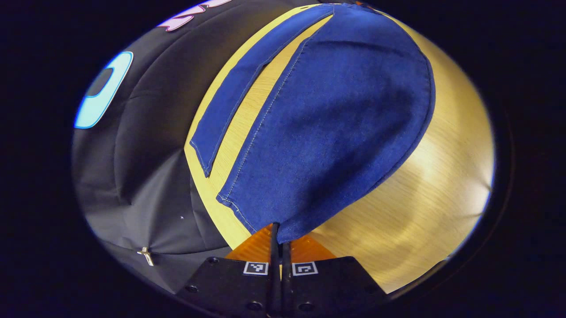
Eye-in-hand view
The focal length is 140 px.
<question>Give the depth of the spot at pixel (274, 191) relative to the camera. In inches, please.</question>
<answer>Approximately 5.2 in.</answer>
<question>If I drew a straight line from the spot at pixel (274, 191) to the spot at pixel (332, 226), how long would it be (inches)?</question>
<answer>Approximately 2.6 in.</answer>
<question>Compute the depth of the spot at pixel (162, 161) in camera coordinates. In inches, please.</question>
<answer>Approximately 14.5 in.</answer>
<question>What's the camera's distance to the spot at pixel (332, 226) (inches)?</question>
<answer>Approximately 3.9 in.</answer>
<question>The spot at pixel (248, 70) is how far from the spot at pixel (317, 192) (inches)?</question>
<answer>Approximately 10.5 in.</answer>
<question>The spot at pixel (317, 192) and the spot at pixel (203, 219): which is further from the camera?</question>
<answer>The spot at pixel (203, 219).</answer>
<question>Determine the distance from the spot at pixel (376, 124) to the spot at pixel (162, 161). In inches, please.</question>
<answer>Approximately 22.6 in.</answer>
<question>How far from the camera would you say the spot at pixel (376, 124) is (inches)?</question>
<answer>Approximately 3.2 in.</answer>
